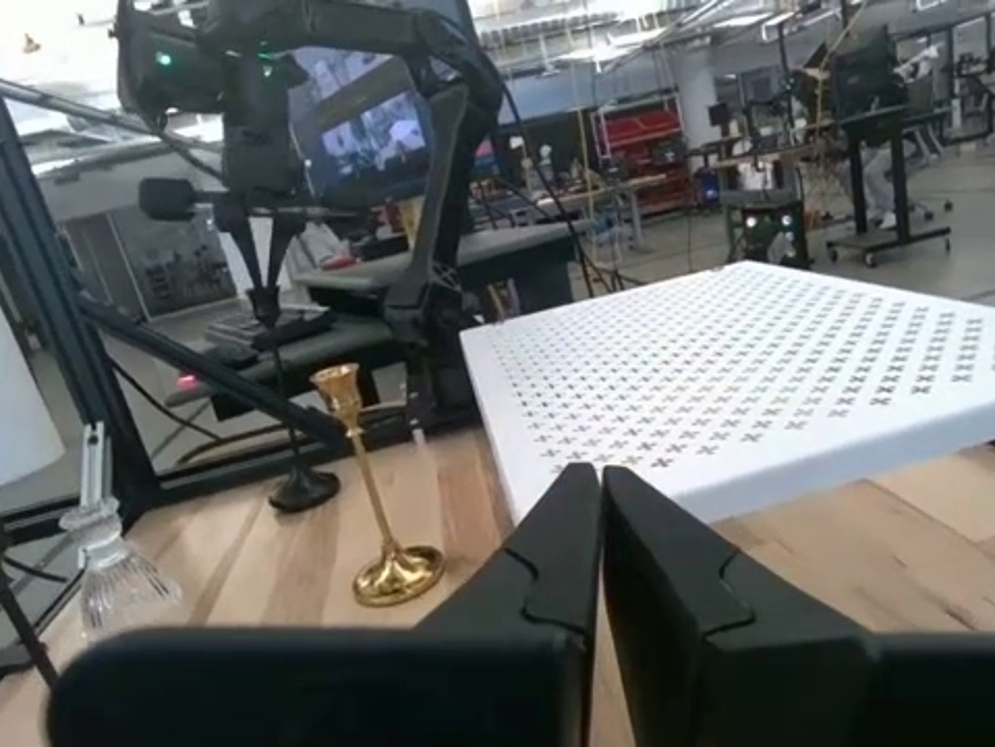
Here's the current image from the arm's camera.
Is it false that the white perforated platform at (763, 382) sits right of the photo's centre?
No
Suppose the lens faces north horizontally: is the white perforated platform at (763, 382) more to the west or east of the image centre?
East
